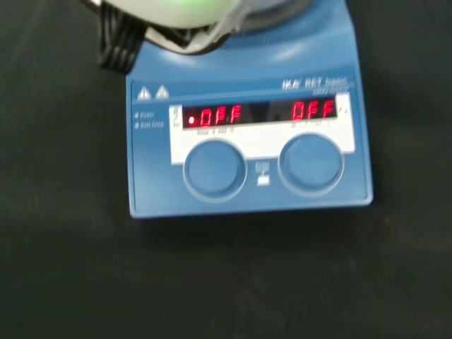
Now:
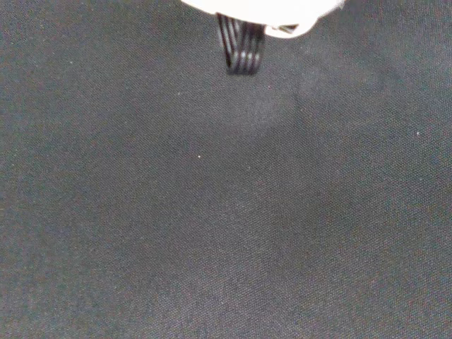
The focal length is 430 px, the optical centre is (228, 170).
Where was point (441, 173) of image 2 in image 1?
out of view
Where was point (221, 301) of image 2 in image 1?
out of view
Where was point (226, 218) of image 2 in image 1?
out of view
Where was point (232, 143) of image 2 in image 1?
out of view
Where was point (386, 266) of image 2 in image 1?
out of view
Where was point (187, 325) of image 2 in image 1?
out of view
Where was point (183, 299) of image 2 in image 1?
out of view
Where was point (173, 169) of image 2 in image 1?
out of view
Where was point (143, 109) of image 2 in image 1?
out of view
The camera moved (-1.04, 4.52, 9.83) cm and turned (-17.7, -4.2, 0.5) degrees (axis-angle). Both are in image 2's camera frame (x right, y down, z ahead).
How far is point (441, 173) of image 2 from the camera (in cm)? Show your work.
Match in image 1: out of view, so can't triangulate
Depth ≈ 17.4 cm
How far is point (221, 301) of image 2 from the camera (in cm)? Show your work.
Match in image 1: out of view, so can't triangulate
Depth ≈ 17.6 cm
